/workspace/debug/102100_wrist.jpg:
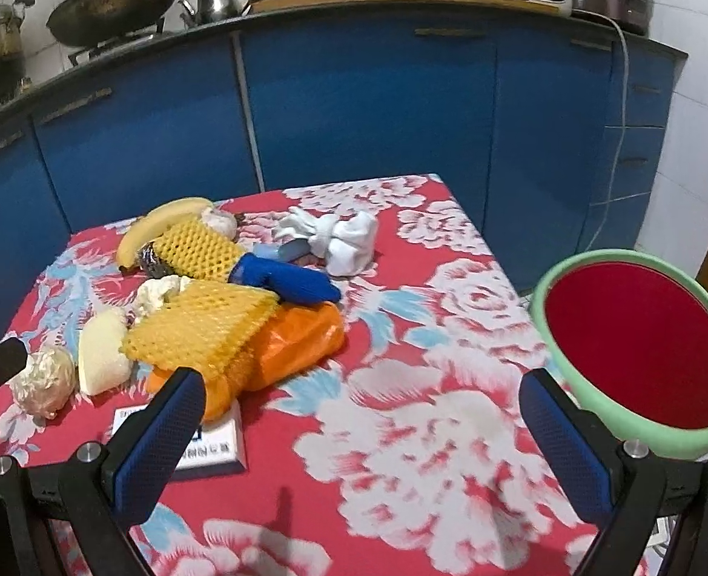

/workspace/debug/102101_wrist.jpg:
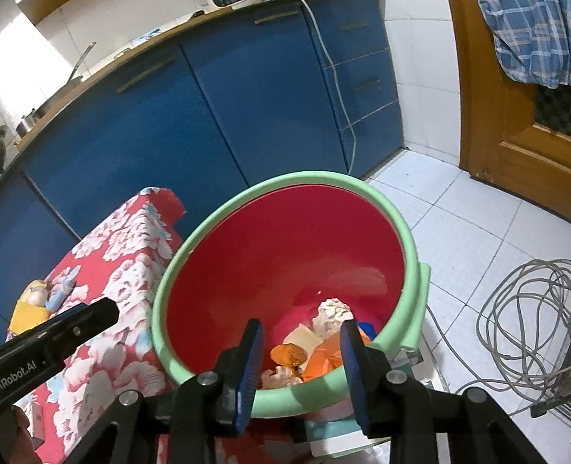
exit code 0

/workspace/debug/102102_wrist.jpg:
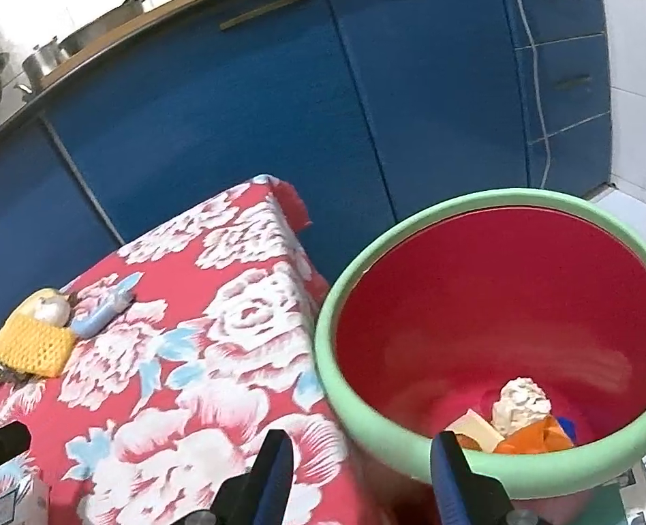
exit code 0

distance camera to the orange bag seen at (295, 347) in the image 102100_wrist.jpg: 239 mm.
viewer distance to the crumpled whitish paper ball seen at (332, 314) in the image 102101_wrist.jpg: 396 mm.
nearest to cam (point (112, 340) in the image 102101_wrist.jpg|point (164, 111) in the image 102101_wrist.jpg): Point (112, 340) in the image 102101_wrist.jpg.
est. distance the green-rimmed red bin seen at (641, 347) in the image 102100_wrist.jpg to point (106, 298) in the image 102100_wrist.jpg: 623 mm.
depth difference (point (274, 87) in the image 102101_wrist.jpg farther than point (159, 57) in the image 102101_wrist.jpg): 209 mm.
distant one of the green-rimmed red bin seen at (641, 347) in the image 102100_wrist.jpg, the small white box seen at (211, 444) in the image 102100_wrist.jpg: The green-rimmed red bin.
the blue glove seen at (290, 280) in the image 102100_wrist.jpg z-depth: 262 mm.
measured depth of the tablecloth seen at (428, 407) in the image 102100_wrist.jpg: 222 mm.
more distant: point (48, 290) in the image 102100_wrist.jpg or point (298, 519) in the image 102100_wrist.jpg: Point (48, 290) in the image 102100_wrist.jpg.
